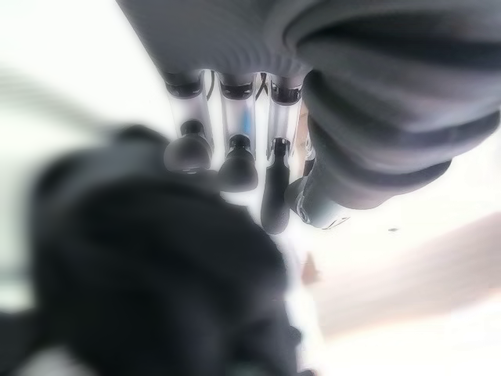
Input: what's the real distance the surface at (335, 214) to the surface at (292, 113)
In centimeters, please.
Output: 7.0 cm
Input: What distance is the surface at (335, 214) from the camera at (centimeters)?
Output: 8.2 cm
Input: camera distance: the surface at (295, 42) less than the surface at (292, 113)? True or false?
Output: true
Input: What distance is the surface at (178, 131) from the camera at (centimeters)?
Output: 13.2 cm
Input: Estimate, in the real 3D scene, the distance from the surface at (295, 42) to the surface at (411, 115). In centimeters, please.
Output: 3.3 cm
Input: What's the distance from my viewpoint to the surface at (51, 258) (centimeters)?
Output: 12.3 cm
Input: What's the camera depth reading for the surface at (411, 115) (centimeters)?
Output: 4.7 cm
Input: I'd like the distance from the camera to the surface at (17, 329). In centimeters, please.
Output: 10.9 cm
